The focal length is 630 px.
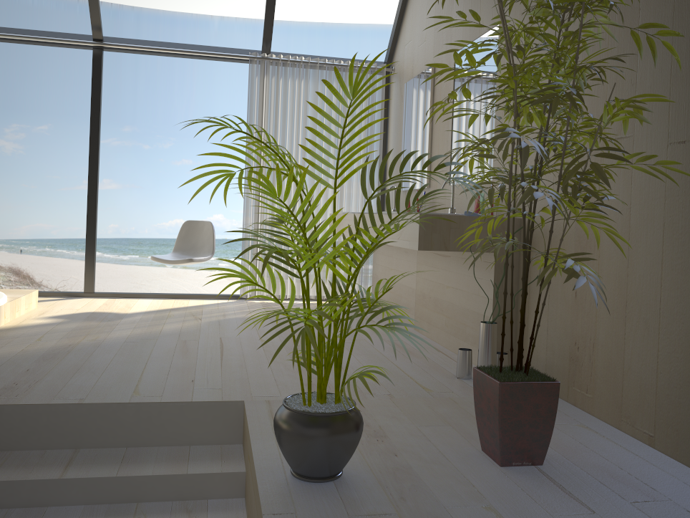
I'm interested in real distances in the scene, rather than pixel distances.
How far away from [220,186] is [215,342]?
12189mm

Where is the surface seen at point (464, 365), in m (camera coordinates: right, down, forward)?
(0.56, 0.50, 3.03)

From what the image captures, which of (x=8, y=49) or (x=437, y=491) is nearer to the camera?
(x=437, y=491)

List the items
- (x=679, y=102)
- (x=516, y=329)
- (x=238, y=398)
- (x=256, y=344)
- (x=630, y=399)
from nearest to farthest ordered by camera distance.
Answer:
(x=679, y=102)
(x=630, y=399)
(x=238, y=398)
(x=516, y=329)
(x=256, y=344)

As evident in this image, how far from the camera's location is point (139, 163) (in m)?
14.9

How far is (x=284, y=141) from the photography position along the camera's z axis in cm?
534

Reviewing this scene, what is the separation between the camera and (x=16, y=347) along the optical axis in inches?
130

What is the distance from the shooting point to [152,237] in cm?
1514

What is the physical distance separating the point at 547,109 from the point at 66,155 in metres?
14.3

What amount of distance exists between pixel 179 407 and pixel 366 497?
1.04 m

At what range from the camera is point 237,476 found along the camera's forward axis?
2279 mm

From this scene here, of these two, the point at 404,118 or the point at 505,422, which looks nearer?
the point at 505,422

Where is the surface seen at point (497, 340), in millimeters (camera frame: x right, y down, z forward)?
(756, 402, 3169)

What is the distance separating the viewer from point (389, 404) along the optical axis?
2.58 metres

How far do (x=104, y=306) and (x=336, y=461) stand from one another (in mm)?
3537

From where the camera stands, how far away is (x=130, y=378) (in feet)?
9.17

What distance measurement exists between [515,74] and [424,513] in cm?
123

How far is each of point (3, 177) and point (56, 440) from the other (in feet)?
43.3

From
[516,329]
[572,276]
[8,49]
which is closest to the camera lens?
[572,276]

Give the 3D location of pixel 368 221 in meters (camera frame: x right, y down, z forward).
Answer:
(0.15, -0.24, 4.03)

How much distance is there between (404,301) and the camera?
4.59 m

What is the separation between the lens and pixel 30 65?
1377 centimetres

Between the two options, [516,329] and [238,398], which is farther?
[516,329]
